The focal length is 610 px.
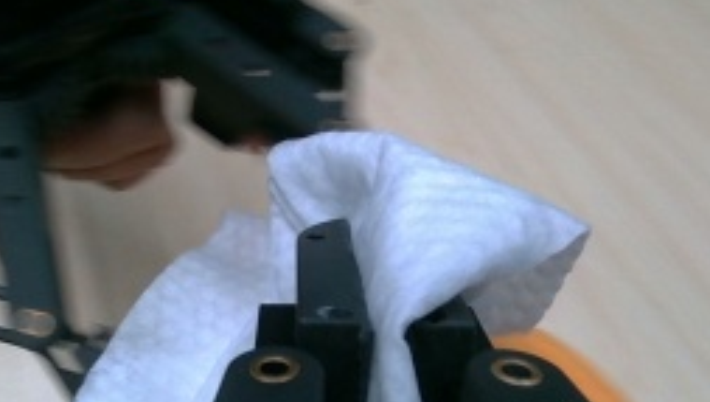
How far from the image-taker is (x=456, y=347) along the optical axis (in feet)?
0.247

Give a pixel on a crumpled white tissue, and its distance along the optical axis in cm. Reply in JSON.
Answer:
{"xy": [433, 226], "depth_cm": 9.2}

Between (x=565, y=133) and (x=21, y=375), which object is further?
(x=565, y=133)

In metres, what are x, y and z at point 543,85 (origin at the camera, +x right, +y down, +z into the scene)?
(0.110, -0.068, 0.376)

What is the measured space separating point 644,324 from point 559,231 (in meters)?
0.210

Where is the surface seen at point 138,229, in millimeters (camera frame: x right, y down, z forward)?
(-97, 13, 266)

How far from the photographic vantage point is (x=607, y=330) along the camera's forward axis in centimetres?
27.4

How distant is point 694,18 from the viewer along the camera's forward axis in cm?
44.9

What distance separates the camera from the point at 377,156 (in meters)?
0.113

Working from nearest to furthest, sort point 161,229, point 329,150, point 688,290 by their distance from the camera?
point 329,150 < point 161,229 < point 688,290

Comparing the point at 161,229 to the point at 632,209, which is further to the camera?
the point at 632,209

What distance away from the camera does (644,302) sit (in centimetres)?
28.7

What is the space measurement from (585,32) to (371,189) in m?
0.356

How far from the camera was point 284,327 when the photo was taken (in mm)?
84

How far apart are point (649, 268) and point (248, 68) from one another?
23.8 centimetres

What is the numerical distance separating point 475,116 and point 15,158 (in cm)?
27.0

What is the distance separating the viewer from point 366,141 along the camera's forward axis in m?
0.117

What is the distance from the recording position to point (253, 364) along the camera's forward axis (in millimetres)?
67
